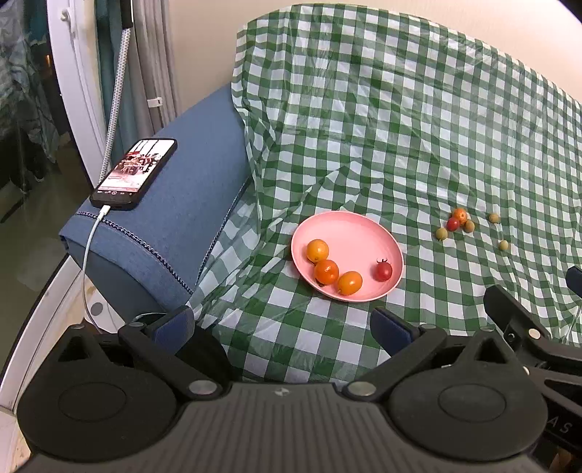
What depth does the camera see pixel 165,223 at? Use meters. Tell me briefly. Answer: Measured from the camera, pixel 165,223 is 0.314 m away.
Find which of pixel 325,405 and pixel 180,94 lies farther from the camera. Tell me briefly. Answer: Of pixel 325,405 and pixel 180,94, the one sitting further away is pixel 180,94.
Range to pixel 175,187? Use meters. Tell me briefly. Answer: In camera coordinates, pixel 175,187 has a depth of 0.346 m.
